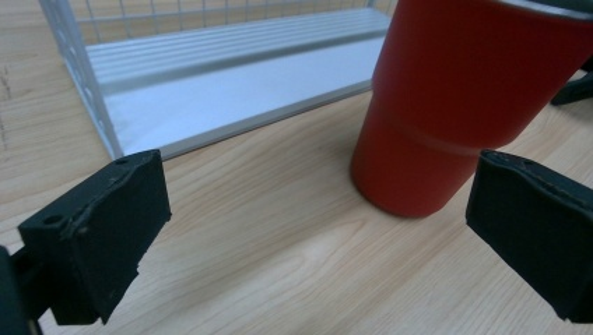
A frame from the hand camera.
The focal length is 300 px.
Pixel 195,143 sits 8.4 in from the camera.
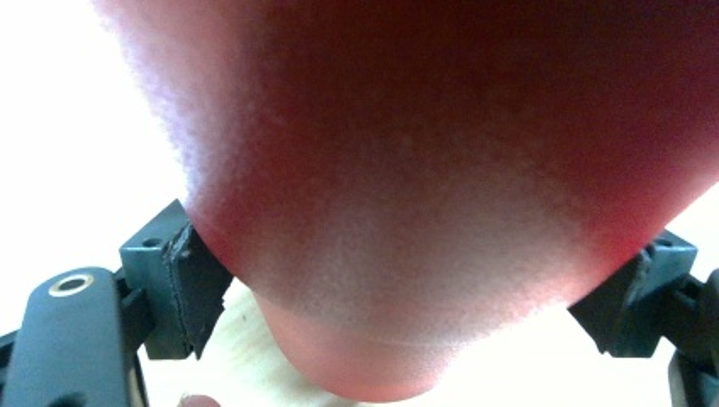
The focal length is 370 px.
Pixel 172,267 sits 2.7 in from the camera.
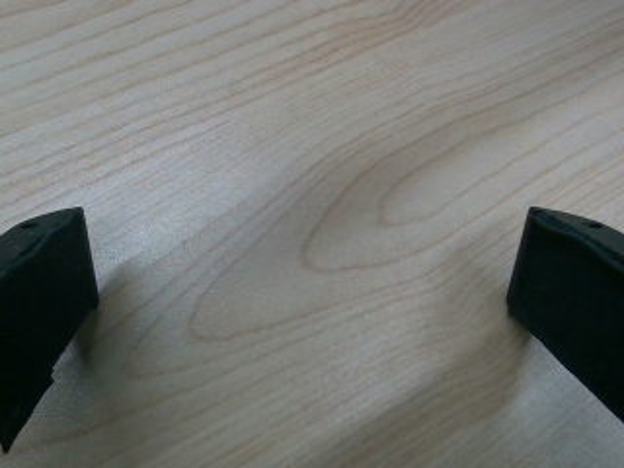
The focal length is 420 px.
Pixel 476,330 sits 3.8 in from the camera.
